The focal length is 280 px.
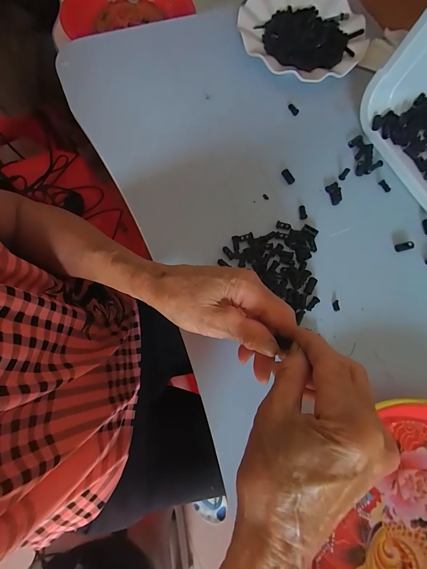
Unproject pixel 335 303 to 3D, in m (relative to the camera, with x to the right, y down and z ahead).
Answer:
(0.130, 0.020, 0.298)

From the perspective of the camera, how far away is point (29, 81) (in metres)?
0.64

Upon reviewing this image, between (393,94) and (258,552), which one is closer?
(258,552)

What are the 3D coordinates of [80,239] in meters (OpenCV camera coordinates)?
(-0.130, -0.045, 0.271)

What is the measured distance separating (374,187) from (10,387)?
422 millimetres

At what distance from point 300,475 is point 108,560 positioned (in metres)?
0.63

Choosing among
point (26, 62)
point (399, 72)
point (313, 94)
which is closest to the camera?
point (399, 72)

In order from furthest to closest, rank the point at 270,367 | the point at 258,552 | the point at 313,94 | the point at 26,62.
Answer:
the point at 26,62
the point at 313,94
the point at 270,367
the point at 258,552

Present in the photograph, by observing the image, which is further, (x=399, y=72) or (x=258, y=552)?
(x=399, y=72)

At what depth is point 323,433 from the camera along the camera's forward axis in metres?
0.14

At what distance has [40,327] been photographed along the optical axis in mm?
241

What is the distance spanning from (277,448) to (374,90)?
0.41 metres

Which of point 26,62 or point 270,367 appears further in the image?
point 26,62

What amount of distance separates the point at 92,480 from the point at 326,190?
43.8cm

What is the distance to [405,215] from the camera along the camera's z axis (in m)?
0.33

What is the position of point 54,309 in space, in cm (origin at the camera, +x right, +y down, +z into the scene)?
(-14.8, 2.3, 25.9)

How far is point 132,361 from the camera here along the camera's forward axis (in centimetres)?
40.3

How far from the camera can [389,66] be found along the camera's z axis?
1.027 ft

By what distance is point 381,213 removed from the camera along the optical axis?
33.0 centimetres

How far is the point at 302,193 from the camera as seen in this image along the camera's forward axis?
0.34m

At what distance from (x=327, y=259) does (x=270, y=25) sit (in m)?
0.37

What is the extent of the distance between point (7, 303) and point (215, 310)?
0.16 m

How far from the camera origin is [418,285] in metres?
0.31
